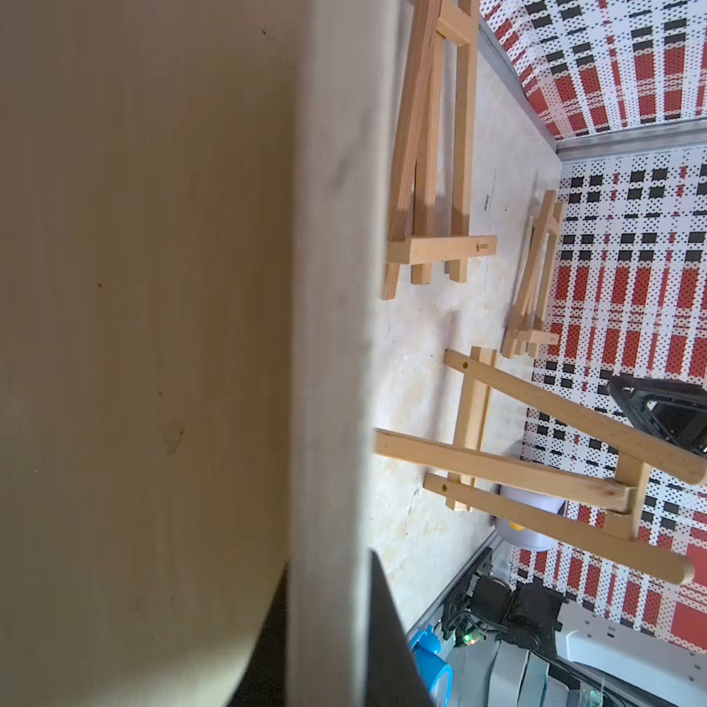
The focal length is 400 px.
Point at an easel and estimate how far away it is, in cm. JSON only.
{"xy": [615, 494], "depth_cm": 30.7}
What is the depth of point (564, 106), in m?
0.700
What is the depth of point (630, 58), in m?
0.567
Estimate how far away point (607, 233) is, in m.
0.806
